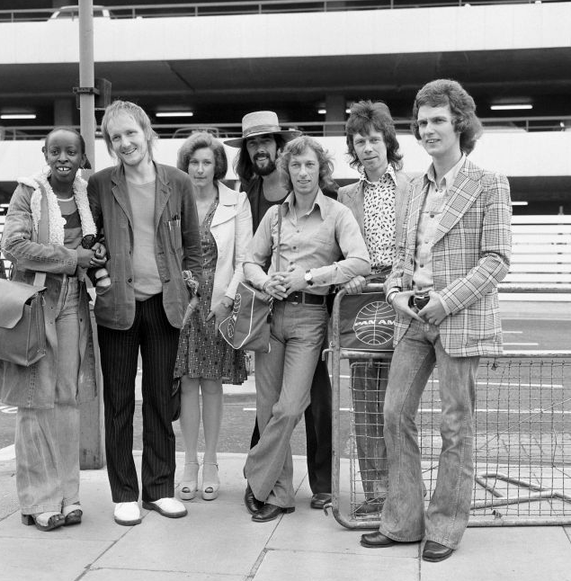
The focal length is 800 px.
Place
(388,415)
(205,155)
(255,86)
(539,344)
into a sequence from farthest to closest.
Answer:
(255,86), (539,344), (205,155), (388,415)

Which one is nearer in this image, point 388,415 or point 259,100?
point 388,415

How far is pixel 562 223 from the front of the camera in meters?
24.4

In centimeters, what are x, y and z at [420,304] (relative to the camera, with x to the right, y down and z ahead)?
(67, 7, 399)

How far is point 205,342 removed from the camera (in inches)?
196

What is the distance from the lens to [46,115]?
1303 inches

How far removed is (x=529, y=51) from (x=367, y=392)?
2345 centimetres

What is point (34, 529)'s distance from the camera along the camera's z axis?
4.35 meters

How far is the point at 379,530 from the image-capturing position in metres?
4.19

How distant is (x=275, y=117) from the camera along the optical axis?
5190 mm

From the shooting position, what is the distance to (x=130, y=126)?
4453 mm

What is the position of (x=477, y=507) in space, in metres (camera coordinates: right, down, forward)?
(1.08, 1.22, 4.49)

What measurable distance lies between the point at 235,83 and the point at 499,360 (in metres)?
25.7

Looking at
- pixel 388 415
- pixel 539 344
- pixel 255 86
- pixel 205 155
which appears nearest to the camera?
pixel 388 415

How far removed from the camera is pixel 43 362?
14.2 feet

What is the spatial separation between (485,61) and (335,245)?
944 inches

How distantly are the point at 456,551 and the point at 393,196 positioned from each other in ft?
6.44

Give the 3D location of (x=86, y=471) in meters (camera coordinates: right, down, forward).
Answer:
(-1.38, 1.25, 5.51)

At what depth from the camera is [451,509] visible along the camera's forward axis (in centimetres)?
396

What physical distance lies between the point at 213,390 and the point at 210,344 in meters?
0.30

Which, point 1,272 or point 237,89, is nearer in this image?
point 1,272

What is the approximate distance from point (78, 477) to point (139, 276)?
3.96 feet

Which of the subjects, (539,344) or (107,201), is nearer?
(107,201)
